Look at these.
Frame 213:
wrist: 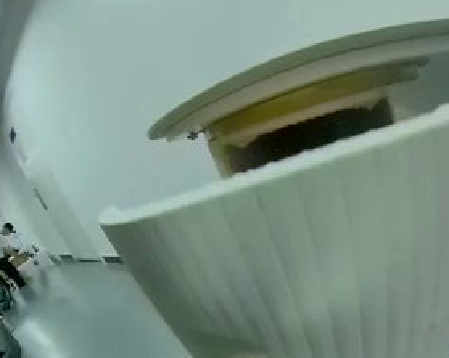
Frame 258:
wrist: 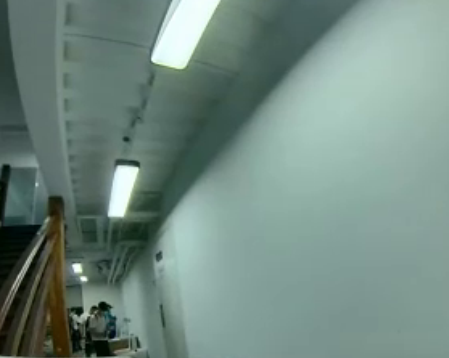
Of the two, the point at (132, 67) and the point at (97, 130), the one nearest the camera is the point at (132, 67).
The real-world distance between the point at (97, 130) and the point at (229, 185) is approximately 1.2 metres.
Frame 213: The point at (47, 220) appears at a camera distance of 3.0 metres.
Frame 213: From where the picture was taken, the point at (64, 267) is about 3.0 metres away.
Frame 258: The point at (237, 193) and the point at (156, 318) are 3.0 metres apart.
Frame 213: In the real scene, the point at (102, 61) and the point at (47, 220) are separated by 2.8 metres, point to point.
